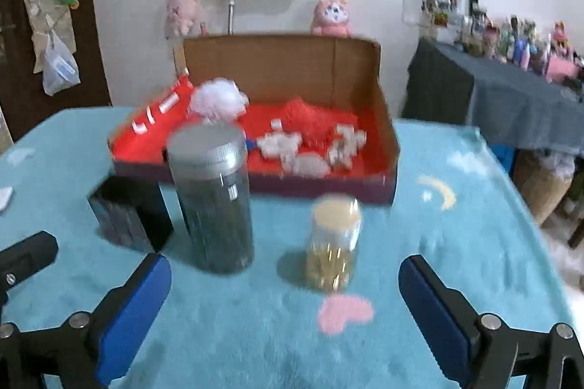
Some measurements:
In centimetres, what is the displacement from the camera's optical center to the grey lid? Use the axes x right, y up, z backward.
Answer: [-5.4, 1.5, -19.3]
